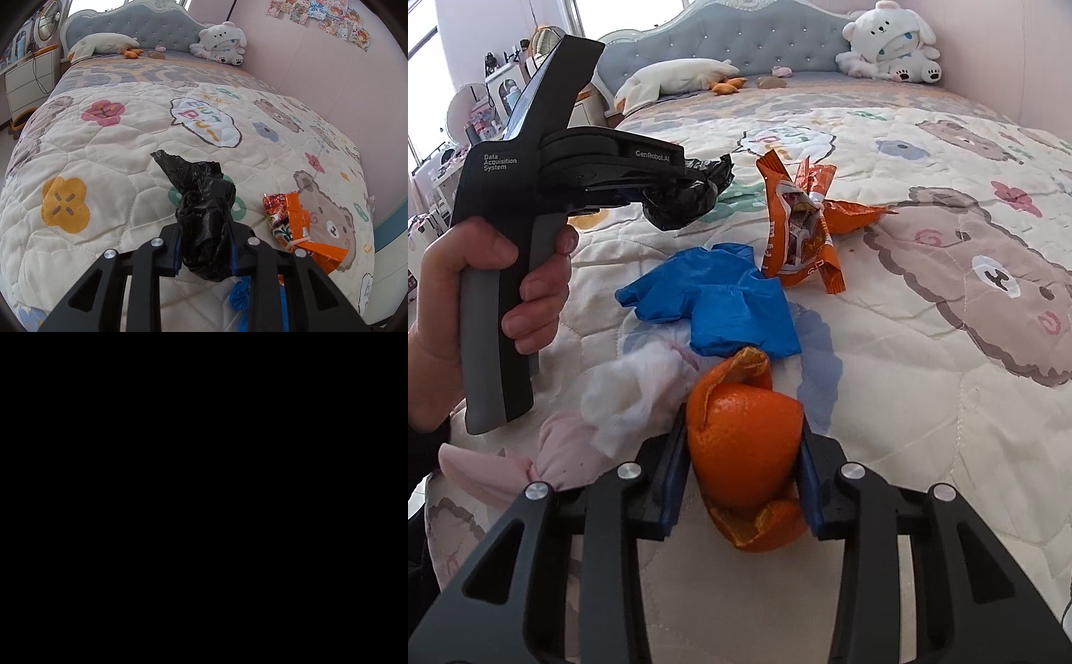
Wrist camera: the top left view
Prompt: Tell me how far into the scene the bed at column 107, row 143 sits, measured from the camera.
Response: 18.2 centimeters

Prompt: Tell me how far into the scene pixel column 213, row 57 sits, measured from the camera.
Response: 146.8 centimeters

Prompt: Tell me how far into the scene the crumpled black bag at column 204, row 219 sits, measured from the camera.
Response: 9.0 centimeters

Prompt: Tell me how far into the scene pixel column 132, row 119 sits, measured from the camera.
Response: 23.5 centimeters

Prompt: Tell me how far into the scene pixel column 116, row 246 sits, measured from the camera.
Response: 10.9 centimeters

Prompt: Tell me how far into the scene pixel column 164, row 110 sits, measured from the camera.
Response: 28.6 centimeters

